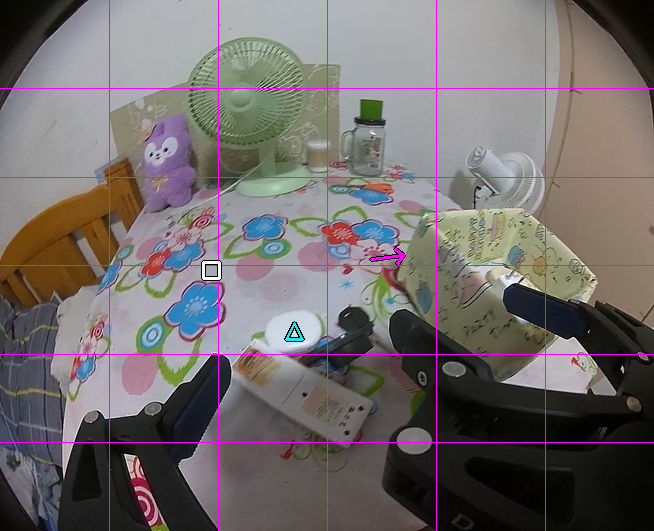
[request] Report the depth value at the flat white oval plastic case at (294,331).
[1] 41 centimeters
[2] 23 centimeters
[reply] [2]
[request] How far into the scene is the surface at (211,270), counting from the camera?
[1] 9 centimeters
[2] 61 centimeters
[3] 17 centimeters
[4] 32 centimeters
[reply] [4]
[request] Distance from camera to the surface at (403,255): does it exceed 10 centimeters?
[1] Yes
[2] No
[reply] [1]
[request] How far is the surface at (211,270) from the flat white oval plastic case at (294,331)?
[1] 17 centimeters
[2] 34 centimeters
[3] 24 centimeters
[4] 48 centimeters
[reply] [1]
